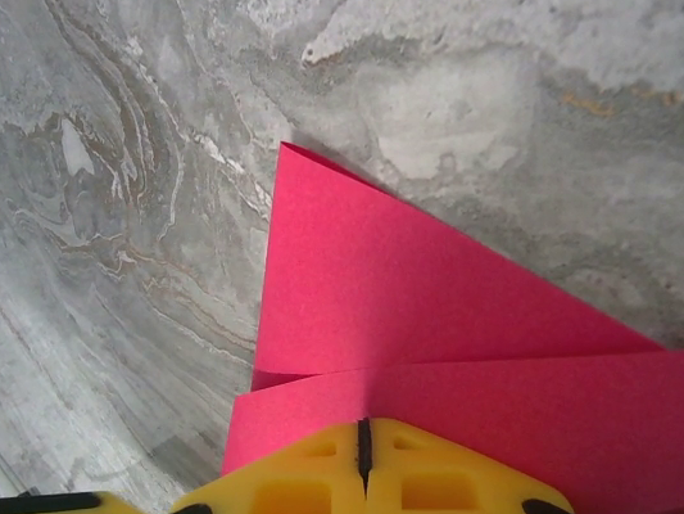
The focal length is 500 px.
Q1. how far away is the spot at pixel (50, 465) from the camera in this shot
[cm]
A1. 36

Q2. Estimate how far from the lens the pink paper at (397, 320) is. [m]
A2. 0.08

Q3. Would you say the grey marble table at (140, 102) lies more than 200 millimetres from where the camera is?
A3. No.

